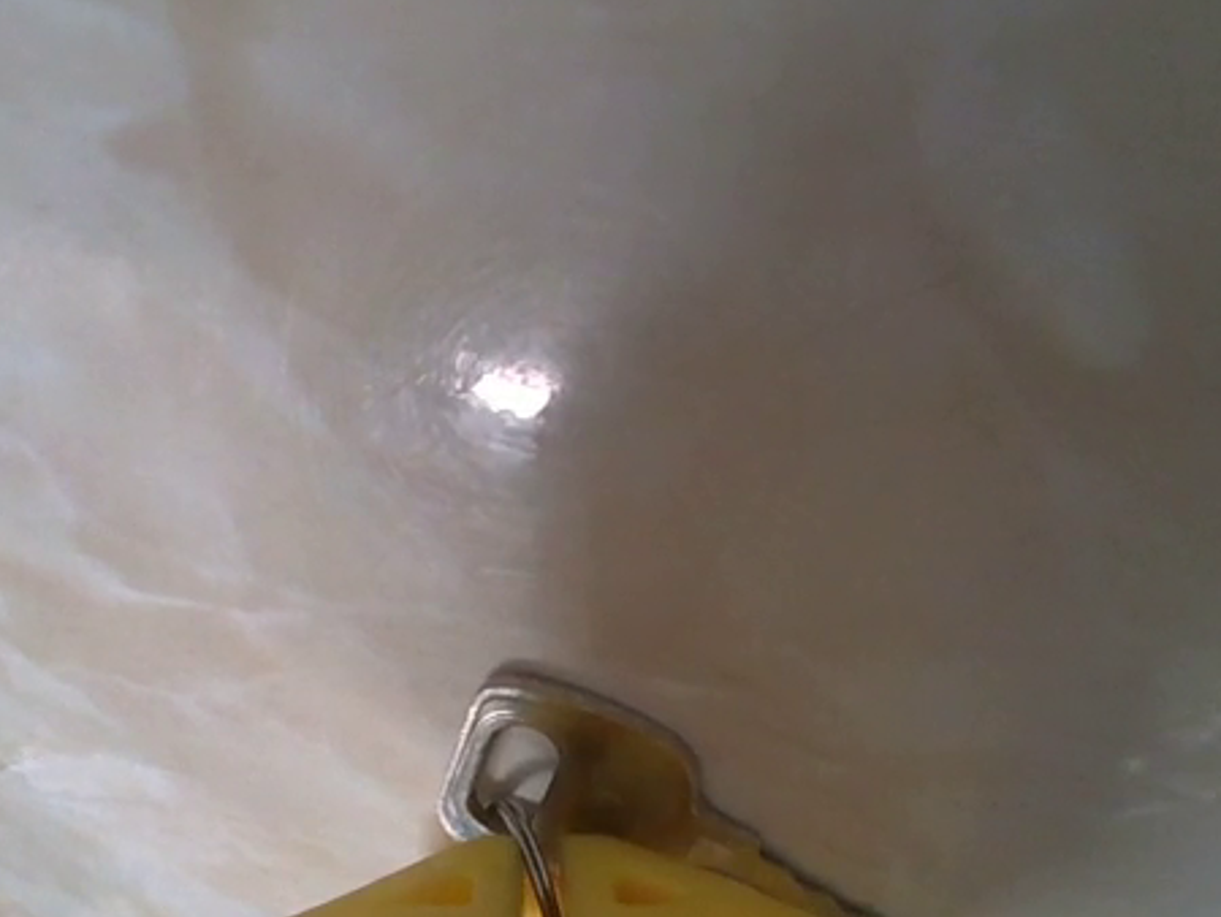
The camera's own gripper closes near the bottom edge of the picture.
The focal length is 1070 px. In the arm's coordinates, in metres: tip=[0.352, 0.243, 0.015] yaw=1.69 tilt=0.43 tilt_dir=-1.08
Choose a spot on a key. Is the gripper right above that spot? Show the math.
Key: at (584, 777)
Where the gripper would land: (572, 840)
Offset right in the image ≈ 0.001 m
Offset up in the image ≈ 0.011 m
Image right, in the arm's axes = (cos(yaw), sin(yaw)) = (cos(1.69), sin(1.69)) = (-0.119, 0.993)
Image up, in the arm's axes = (-sin(yaw), cos(yaw)) = (-0.993, -0.119)
Move = offset right × image right + offset up × image up = 0.001 × (-0.119, 0.993) + 0.011 × (-0.993, -0.119) = (-0.011, 0.000) m
New position = tip + move = (0.352, 0.243) + (-0.011, 0.000) = (0.341, 0.243) m
Length of the move = √((-0.011)² + 0.000²) = 0.011 m
Lined up (within 0.02 m)? 0.011 < 0.02, so yes
